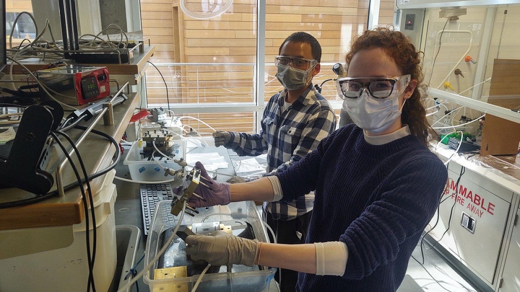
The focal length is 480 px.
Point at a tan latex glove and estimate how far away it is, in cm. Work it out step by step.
Pixel: (222, 248)
Edges: (187, 245), (257, 252)
Apparent size = √((257 - 187)² + (252 - 245)²) = 70 px
Physical size ≈ 15.3 cm
Depth = focal length × physical size / apparent size = 480 × 15.3 / 70 = 104.9 cm
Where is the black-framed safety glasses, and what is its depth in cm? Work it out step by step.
Pixel: (371, 85)
Edges: (336, 88), (409, 81)
Apparent size = √((409 - 336)² + (88 - 81)²) = 73 px
Physical size ≈ 17.6 cm
Depth = focal length × physical size / apparent size = 480 × 17.6 / 73 = 115.7 cm
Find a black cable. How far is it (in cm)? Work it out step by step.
Pixel: (438, 216)
Edges: (419, 263), (465, 168)
Apparent size = √((465 - 419)² + (263 - 168)²) = 106 px
Physical size ≈ 49.9 cm
Depth = focal length × physical size / apparent size = 480 × 49.9 / 106 = 226.0 cm
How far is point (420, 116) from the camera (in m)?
1.181
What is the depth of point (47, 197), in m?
0.698
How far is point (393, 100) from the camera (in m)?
1.149
